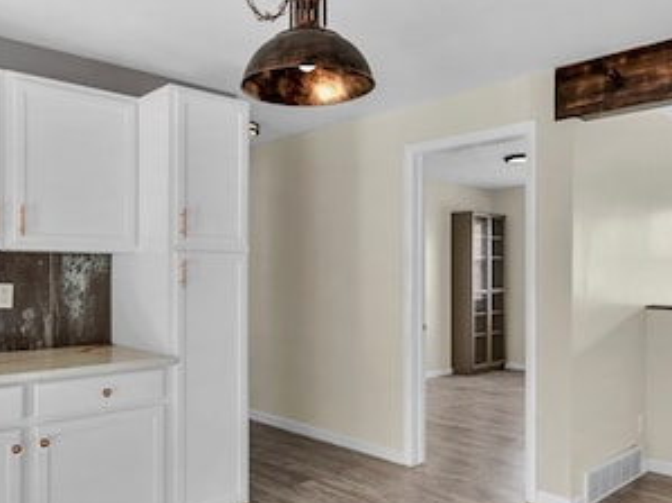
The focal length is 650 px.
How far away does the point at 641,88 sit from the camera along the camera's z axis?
333cm

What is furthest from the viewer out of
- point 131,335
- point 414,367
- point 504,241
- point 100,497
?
point 504,241

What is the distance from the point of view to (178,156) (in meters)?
3.14

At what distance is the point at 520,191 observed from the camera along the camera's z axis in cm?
868

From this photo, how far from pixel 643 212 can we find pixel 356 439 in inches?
98.8

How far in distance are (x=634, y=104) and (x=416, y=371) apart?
7.01 feet

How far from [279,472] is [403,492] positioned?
2.77 ft

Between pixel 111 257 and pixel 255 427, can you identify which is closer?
pixel 111 257

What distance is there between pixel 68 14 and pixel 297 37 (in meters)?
1.76

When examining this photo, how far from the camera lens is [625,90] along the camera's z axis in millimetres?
3373

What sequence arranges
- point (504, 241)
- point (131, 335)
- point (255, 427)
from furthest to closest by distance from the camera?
point (504, 241) > point (255, 427) > point (131, 335)

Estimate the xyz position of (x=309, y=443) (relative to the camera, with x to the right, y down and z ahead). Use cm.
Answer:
(-21, 148, 490)

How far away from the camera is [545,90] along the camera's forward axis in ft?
12.1

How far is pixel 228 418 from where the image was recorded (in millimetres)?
3327

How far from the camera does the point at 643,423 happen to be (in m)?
4.29

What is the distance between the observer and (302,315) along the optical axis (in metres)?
5.16

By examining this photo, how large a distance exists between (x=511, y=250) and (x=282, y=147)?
14.5 feet

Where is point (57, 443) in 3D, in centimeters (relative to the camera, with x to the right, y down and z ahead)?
(-118, 81, 266)

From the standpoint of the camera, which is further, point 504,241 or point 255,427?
point 504,241

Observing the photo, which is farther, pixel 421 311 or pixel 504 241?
pixel 504 241

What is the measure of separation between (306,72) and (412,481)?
9.64ft

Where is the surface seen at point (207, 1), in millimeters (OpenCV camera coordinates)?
(-555, -1072, 2817)

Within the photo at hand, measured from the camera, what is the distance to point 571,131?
3590 millimetres
